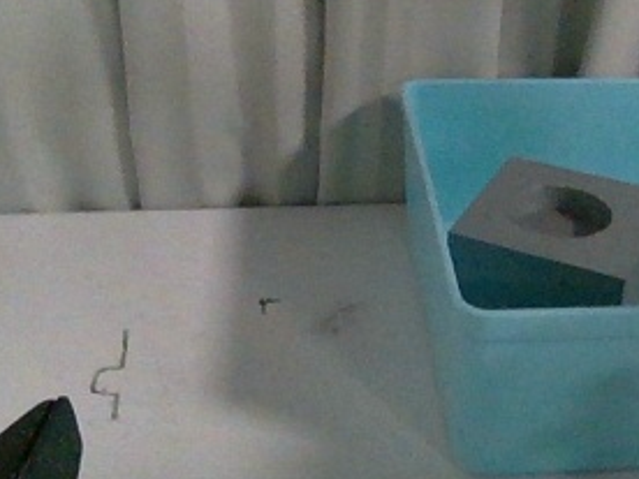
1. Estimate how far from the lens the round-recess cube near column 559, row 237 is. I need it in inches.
17.7 inches or so.
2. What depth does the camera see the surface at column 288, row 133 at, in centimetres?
About 61.3 centimetres from the camera.
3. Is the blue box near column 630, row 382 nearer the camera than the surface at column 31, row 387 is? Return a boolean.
true
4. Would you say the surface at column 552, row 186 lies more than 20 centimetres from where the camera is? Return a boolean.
true
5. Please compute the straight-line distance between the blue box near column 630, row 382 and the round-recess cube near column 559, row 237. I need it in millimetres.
Estimated: 86 millimetres.
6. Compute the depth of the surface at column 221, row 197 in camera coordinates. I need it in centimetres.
The depth is 64.5 centimetres.
